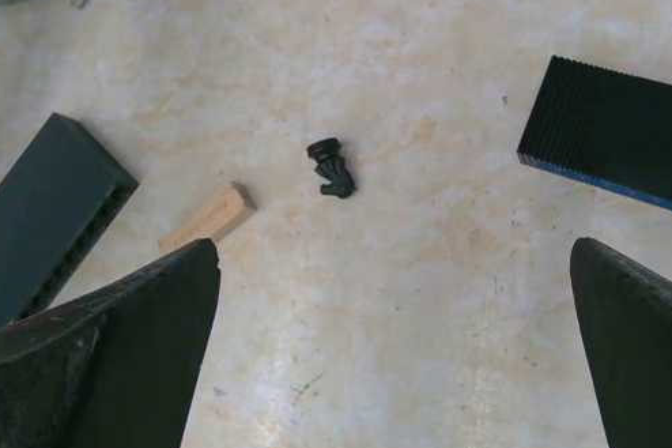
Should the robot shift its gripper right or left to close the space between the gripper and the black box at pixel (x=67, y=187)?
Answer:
left
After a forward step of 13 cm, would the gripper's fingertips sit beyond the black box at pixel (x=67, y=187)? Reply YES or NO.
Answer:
NO
